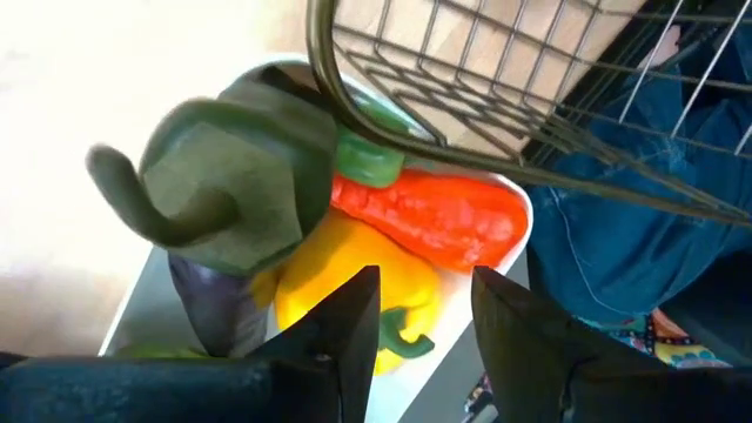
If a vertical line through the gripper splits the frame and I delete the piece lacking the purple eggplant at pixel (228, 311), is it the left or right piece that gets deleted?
right
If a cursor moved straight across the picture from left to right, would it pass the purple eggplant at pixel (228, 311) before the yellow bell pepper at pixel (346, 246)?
yes
